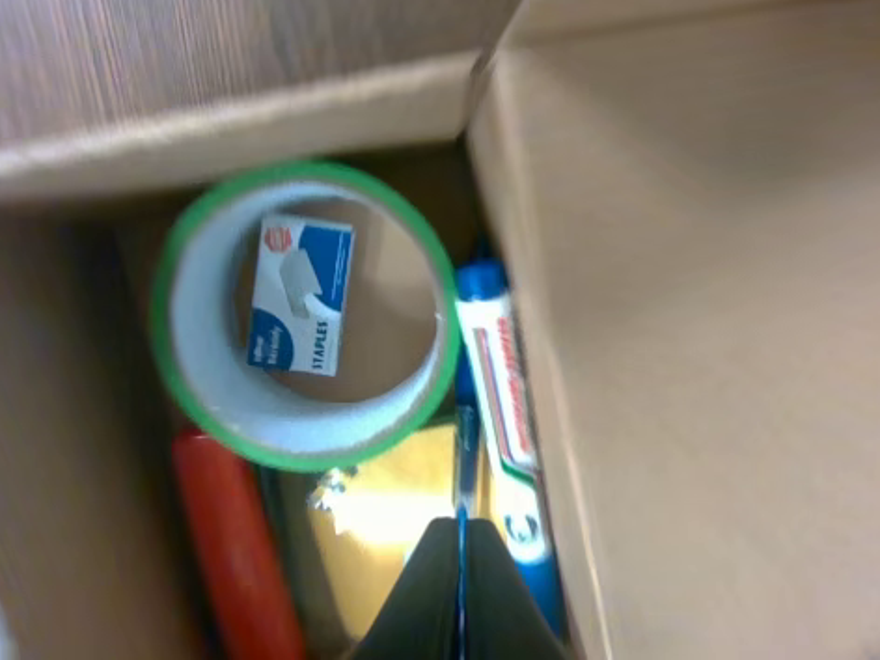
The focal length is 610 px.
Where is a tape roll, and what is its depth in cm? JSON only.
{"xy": [293, 433], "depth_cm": 19.2}
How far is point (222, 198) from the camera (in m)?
0.17
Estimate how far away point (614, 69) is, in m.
0.12
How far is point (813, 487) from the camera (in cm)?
14.5
